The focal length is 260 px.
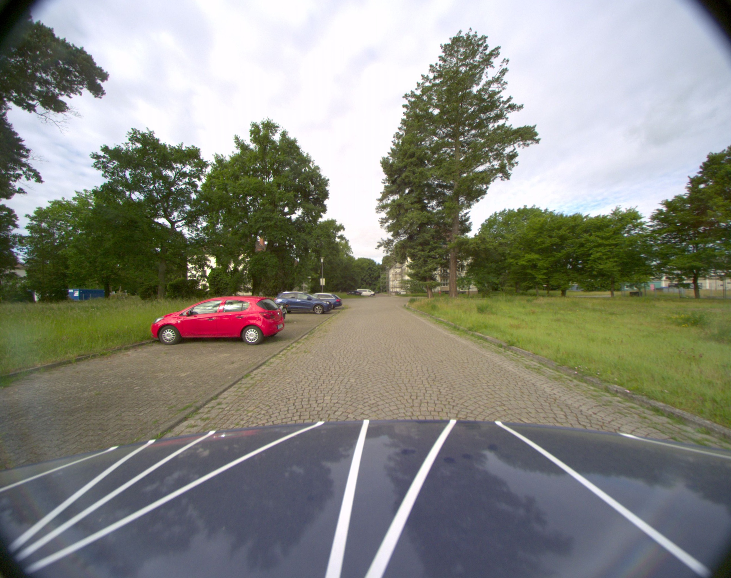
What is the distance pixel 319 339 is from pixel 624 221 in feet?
116

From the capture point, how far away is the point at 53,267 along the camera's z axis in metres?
35.3

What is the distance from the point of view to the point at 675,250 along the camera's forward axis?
833 inches

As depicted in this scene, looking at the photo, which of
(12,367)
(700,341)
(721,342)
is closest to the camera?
(12,367)

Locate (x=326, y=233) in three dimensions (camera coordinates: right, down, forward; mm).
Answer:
(-6041, -8604, 38071)

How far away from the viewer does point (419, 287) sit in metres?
59.8

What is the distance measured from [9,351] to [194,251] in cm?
2156

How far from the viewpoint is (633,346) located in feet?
21.5

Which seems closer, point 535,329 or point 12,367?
point 12,367

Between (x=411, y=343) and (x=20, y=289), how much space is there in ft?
165

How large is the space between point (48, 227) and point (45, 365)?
47756 millimetres

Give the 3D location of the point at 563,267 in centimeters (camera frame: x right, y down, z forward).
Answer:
(2642, -333, 3451)

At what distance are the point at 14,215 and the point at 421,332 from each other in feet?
192

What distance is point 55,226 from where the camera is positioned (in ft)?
116

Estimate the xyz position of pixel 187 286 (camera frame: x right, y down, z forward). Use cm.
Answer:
(-2399, -66, 3430)

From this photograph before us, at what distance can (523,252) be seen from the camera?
116 feet

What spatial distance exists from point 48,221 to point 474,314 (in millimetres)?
54598

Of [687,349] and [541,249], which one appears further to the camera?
[541,249]

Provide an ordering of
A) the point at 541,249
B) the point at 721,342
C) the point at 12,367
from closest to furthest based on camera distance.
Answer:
the point at 12,367, the point at 721,342, the point at 541,249

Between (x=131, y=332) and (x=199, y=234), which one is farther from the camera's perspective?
(x=199, y=234)

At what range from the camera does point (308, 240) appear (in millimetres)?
36782

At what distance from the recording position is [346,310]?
2321 centimetres

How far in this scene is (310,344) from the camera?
853 centimetres
